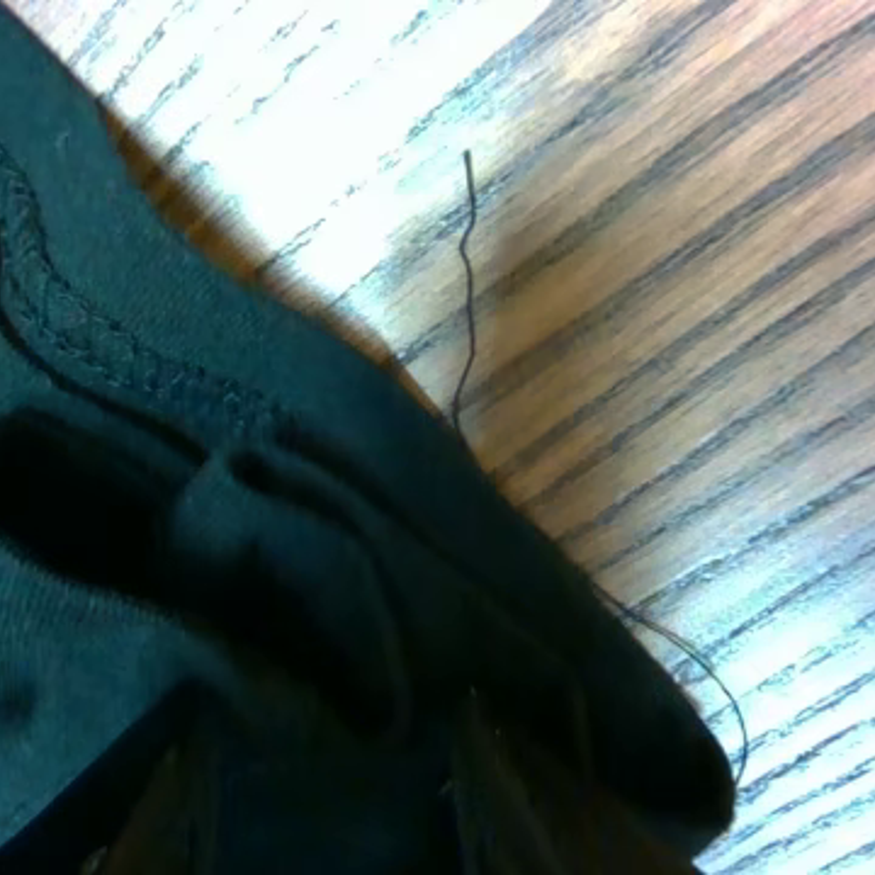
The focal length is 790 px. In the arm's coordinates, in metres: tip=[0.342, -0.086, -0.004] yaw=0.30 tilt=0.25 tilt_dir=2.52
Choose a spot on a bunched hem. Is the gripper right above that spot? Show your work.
Bunched hem: at (317, 548)
Spot straight below the gripper: (331, 724)
Error right in the image ≈ -0.002 m
Error up in the image ≈ 0.021 m
Image right, in the arm's axes = (cos(yaw), sin(yaw)) = (cos(0.30), sin(0.30)) = (0.955, 0.296)
Image up, in the arm's axes = (-sin(yaw), cos(yaw)) = (-0.296, 0.955)
Move = error right · image right + error up · image up = -0.002 · (0.955, 0.296) + 0.021 · (-0.296, 0.955) = (-0.008, 0.019) m
Target = tip + move = (0.342, -0.086) + (-0.008, 0.019) = (0.334, -0.067) m
Distance to move = √((-0.008)² + 0.019²) = 0.021 m
Lined up (within 0.02 m)? 0.021 ≥ 0.02, so no
